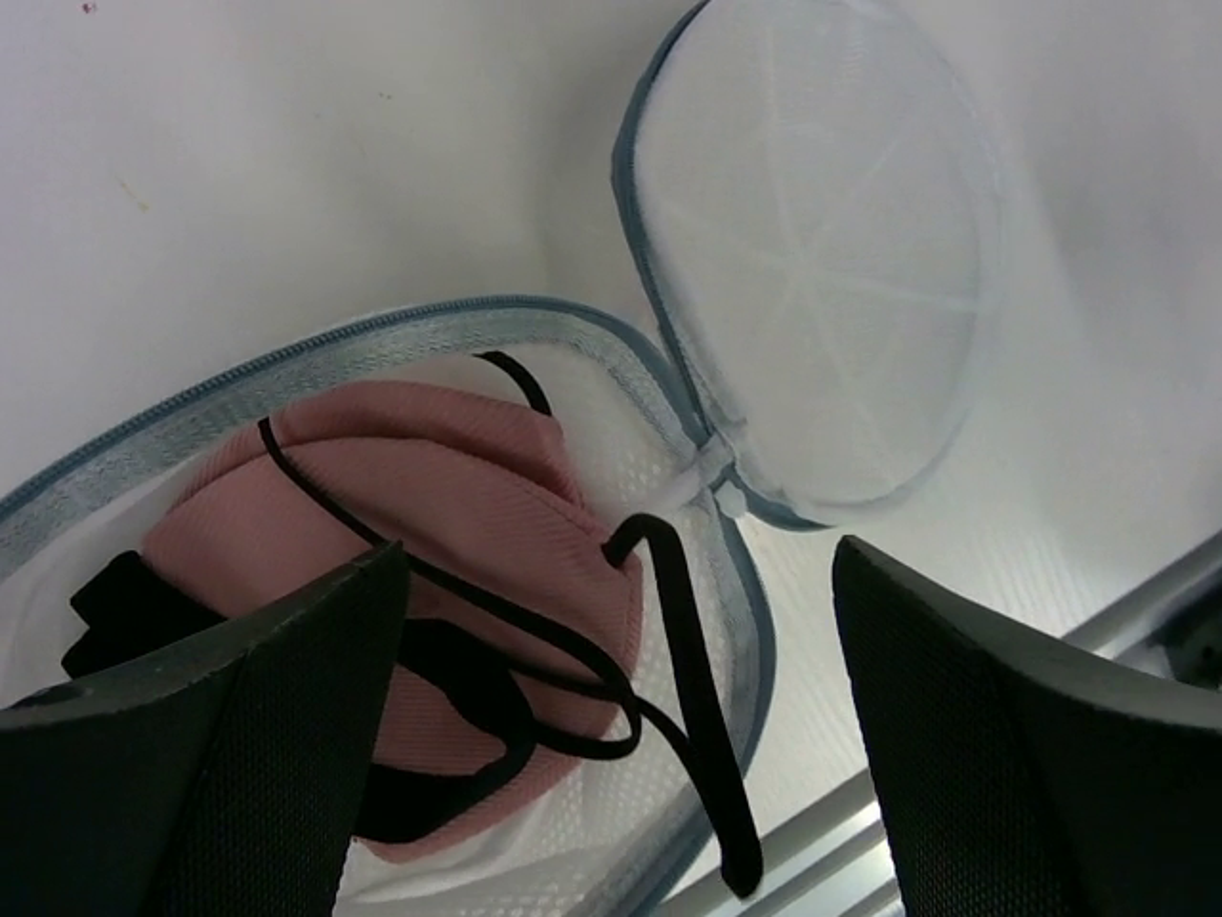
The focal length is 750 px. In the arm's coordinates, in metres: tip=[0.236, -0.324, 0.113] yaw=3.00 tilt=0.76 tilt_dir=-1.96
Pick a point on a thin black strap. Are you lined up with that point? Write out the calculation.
Thin black strap: at (499, 358)
Where the gripper would land if lowered straight down: (594, 532)
Gap right in the picture ≈ -0.020 m
Gap up in the picture ≈ 0.039 m
Picture right, in the arm's axes = (cos(yaw), sin(yaw)) = (cos(3.00), sin(3.00)) = (-0.990, 0.141)
Picture up, in the arm's axes = (-sin(yaw), cos(yaw)) = (-0.141, -0.990)
Move = gap right × picture right + gap up × picture up = -0.020 × (-0.990, 0.141) + 0.039 × (-0.141, -0.990) = (0.014, -0.041) m
Target = tip + move = (0.236, -0.324) + (0.014, -0.041) = (0.250, -0.365) m
Length of the move = √(0.014² + (-0.041)²) = 0.043 m
Lined up (within 0.02 m)? 0.043 ≥ 0.02, so no
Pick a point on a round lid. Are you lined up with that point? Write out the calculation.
Round lid: at (808, 191)
Where the gripper would land if lowered straight down: (594, 532)
Gap right in the picture ≈ 0.088 m
Gap up in the picture ≈ 0.093 m
Picture right, in the arm's axes = (cos(yaw), sin(yaw)) = (cos(3.00), sin(3.00)) = (-0.990, 0.141)
Picture up, in the arm's axes = (-sin(yaw), cos(yaw)) = (-0.141, -0.990)
Move = gap right × picture right + gap up × picture up = 0.088 × (-0.990, 0.141) + 0.093 × (-0.141, -0.990) = (-0.100, -0.080) m
Target = tip + move = (0.236, -0.324) + (-0.100, -0.080) = (0.136, -0.404) m
Length of the move = √((-0.100)² + (-0.080)²) = 0.128 m
Lined up (within 0.02 m)? 0.128 ≥ 0.02, so no
